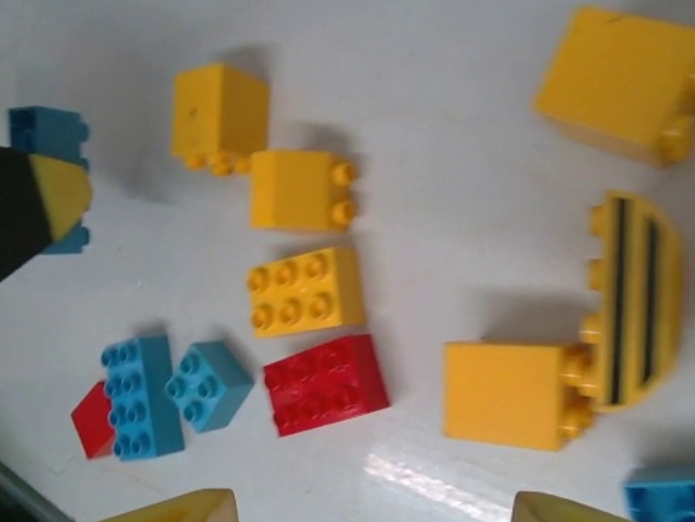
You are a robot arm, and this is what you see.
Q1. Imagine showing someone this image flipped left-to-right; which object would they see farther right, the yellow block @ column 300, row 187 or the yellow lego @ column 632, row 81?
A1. the yellow block

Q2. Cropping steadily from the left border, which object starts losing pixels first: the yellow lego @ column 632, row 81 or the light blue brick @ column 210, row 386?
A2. the light blue brick

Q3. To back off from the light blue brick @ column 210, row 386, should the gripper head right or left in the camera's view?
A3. right

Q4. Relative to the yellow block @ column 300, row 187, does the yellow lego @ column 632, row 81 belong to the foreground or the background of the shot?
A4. the foreground

